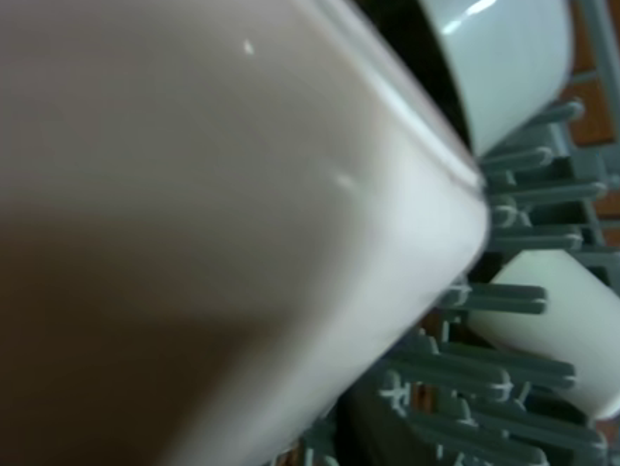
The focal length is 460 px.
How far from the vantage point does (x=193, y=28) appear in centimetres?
6.9

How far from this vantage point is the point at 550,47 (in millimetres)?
176

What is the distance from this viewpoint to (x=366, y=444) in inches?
2.79

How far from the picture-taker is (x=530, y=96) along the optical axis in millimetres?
184

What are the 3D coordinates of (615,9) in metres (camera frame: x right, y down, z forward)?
(0.252, -0.185, 0.391)

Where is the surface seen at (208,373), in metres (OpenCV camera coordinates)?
(-0.017, 0.023, 0.074)

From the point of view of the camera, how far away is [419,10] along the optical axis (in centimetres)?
15.8

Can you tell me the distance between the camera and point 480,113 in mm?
172

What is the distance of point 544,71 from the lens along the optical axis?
0.180m

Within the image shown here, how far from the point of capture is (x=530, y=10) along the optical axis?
6.52 inches

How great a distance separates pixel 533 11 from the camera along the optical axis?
166mm
